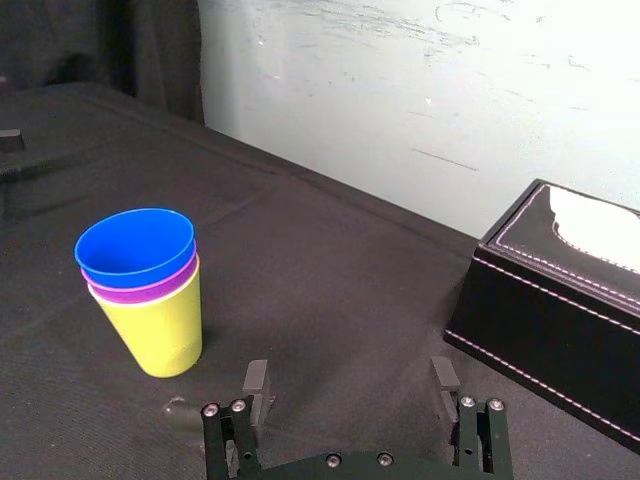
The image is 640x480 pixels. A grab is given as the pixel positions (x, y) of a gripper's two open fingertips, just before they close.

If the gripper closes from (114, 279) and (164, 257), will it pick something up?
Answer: No

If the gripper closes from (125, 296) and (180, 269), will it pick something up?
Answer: No

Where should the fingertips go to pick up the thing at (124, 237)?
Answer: [[70, 299], [215, 256]]

